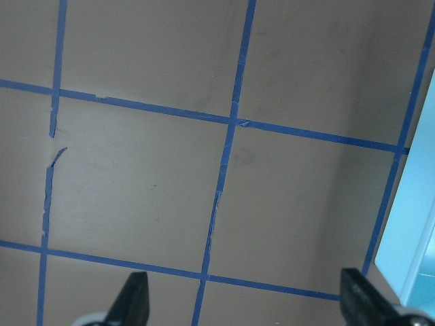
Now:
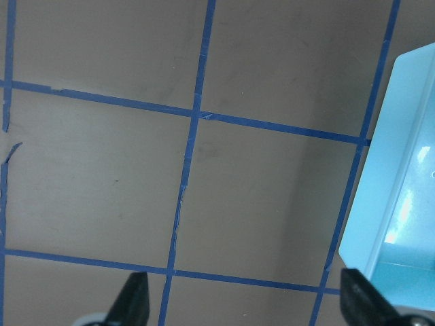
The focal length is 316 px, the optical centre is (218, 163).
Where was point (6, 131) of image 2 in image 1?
[52, 136]
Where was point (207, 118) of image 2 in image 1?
[244, 125]
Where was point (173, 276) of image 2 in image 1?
[207, 281]
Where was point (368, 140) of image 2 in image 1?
[407, 148]
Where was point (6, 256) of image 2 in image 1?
[48, 256]
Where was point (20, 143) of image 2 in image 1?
[65, 148]
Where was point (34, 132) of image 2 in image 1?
[78, 138]
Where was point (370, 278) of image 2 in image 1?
[410, 289]
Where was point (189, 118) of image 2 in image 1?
[226, 125]
